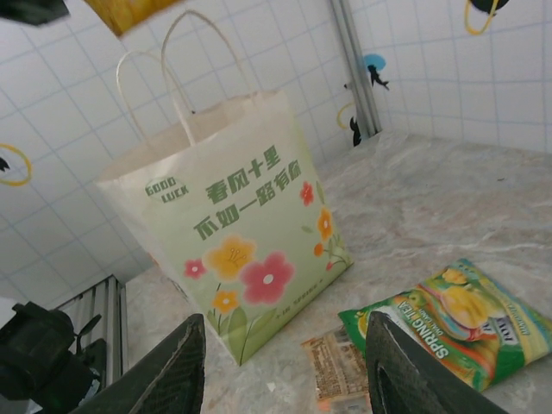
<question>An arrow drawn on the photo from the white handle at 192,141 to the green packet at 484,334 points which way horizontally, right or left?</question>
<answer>right</answer>
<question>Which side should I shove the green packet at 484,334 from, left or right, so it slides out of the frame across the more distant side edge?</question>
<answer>right</answer>
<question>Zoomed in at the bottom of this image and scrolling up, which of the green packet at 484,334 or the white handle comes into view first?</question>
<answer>the green packet</answer>
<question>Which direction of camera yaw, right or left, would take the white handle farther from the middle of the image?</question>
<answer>right</answer>
